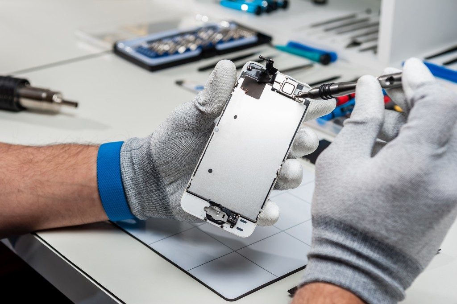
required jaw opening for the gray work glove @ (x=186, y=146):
10.9 centimeters.
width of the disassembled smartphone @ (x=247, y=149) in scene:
5.6 centimeters.
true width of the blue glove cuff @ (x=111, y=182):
1.9 centimeters.
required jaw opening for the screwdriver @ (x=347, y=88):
0.8 centimeters.
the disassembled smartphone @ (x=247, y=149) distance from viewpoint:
62.4 centimeters.
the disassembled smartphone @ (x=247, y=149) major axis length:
12.1 centimeters.
